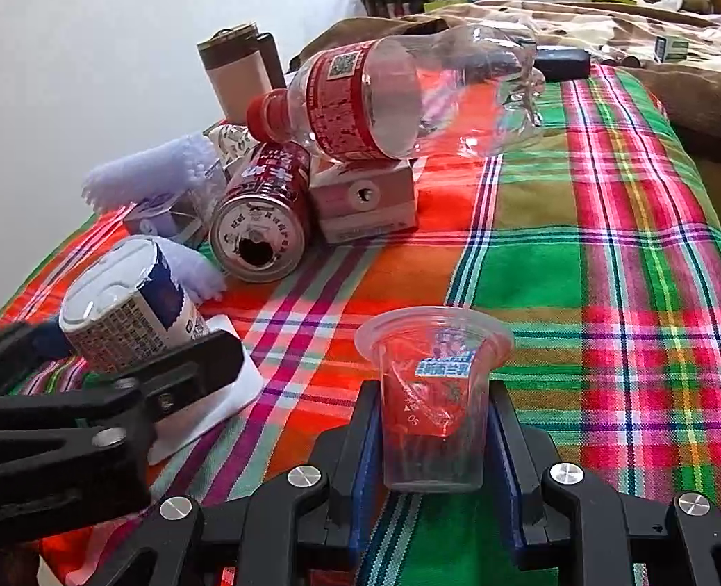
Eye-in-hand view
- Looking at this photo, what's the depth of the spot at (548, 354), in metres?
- roughly 0.129 metres
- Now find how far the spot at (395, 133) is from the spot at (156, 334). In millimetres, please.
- roughly 125 millimetres
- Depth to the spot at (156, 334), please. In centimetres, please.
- roughly 12.9 centimetres
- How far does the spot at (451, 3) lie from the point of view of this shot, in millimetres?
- roughly 1938 millimetres
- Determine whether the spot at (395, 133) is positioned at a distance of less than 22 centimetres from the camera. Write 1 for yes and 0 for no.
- 1
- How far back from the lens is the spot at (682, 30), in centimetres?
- roughly 85.9 centimetres
